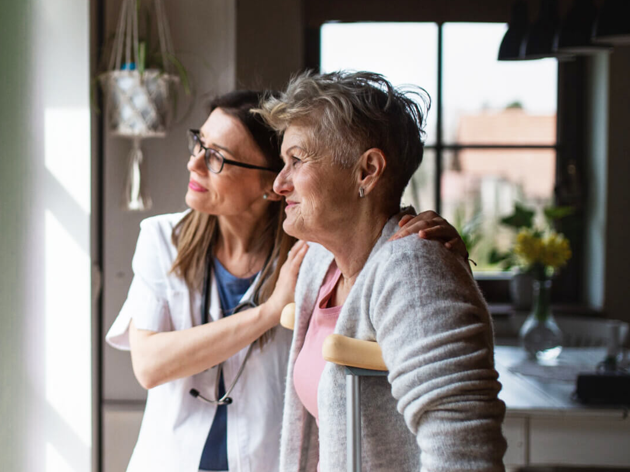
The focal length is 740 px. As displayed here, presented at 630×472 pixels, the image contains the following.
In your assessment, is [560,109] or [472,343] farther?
[560,109]

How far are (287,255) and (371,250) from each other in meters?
0.38

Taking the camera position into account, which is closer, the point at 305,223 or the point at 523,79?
the point at 305,223

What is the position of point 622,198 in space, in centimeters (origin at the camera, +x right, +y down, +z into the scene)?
(188, -23, 458)

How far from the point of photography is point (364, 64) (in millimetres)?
4670

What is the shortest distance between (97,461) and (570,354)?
226 centimetres

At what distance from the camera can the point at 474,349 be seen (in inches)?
41.5

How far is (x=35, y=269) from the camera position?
209cm

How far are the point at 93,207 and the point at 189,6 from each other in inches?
29.2

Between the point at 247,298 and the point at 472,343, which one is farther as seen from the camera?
the point at 247,298

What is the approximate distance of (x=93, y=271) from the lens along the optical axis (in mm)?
2318

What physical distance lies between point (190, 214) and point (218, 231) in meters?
0.09

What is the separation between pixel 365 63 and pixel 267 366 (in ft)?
10.8

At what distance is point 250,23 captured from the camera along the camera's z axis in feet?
14.2

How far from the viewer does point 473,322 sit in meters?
1.07

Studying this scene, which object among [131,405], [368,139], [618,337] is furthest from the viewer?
[618,337]

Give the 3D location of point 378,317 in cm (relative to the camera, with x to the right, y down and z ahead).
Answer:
(10, 13, 116)

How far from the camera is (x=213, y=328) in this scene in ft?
5.20

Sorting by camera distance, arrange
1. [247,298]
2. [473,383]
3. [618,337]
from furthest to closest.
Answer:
[618,337]
[247,298]
[473,383]

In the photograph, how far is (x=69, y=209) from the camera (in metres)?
2.12

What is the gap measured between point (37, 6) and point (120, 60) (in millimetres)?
289

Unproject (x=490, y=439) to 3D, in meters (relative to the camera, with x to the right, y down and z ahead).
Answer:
(0.25, 0.28, 1.04)

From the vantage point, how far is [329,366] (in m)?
1.28
